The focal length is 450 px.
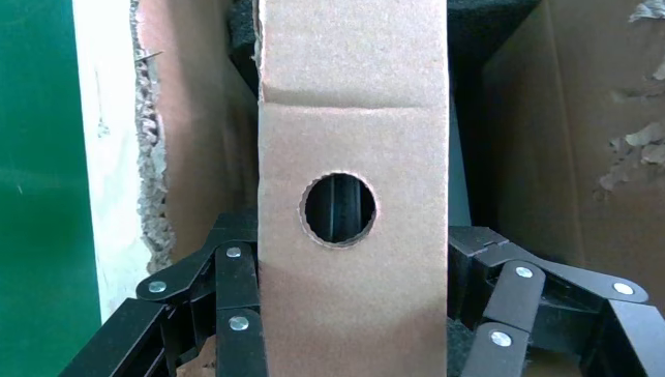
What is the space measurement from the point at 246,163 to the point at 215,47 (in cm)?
11.2

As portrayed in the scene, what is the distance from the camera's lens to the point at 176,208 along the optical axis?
0.838ft

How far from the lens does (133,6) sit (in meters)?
0.239

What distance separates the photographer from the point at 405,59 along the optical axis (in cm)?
12.4

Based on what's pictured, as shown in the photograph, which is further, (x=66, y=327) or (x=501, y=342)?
(x=66, y=327)

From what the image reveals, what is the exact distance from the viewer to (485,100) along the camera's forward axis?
523 millimetres

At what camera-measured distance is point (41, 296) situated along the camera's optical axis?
1.087 meters

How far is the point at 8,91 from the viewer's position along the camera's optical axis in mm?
1085

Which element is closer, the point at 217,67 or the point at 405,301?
the point at 405,301

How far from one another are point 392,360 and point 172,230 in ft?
0.525

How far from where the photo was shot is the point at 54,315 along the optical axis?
1.084 m

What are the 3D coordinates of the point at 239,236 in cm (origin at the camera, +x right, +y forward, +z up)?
(-2.8, 13.4, -1.4)

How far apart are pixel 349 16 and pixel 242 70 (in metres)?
0.335

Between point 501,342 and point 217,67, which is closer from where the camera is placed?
point 501,342

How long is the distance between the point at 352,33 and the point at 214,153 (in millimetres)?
232

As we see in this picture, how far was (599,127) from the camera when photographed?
32.3cm

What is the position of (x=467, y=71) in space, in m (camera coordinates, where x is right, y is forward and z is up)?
(0.151, 0.516, 0.130)
